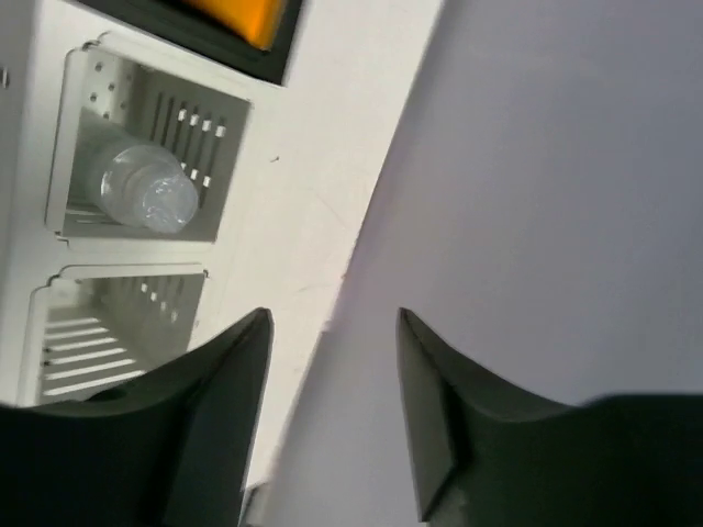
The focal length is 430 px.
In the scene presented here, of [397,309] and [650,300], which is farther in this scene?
[397,309]

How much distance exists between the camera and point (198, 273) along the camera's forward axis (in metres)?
0.230

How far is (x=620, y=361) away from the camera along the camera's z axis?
1.347 ft

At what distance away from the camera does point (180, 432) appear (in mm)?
70

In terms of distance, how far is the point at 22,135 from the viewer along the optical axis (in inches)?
5.84

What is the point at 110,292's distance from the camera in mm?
302

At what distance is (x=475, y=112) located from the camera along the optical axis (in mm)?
488

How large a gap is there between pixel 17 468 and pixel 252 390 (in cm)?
8.0

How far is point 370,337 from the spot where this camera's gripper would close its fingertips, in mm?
438

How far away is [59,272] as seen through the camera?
0.577ft

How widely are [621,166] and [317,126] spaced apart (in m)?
0.294

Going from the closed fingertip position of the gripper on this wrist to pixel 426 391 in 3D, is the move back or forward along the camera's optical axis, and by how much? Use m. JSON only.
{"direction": "back", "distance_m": 0.061}

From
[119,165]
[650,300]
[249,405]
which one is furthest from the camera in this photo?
[650,300]

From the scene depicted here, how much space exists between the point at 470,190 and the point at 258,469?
49.6 centimetres

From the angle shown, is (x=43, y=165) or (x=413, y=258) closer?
(x=43, y=165)

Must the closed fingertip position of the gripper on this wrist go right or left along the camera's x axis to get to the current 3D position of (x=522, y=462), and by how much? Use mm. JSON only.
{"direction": "right", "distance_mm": 26}

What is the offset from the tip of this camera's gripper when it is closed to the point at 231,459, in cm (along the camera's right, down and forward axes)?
(-2.2, 2.7, -5.0)

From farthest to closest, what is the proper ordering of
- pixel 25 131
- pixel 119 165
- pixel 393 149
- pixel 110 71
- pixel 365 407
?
pixel 365 407, pixel 393 149, pixel 110 71, pixel 119 165, pixel 25 131

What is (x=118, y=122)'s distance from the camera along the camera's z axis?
10.44 inches

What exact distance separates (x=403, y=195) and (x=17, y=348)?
0.440 meters

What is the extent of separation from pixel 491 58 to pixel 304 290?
34.0 centimetres

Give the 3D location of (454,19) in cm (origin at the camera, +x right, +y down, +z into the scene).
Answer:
(12.0, -29.3, 49.8)

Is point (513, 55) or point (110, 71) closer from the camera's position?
point (110, 71)

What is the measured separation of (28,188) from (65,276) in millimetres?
39

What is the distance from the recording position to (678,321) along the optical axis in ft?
1.257

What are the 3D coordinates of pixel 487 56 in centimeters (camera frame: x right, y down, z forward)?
(15.2, -23.9, 47.8)

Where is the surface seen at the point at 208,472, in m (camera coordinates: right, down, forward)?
(-0.028, 0.040, 0.084)
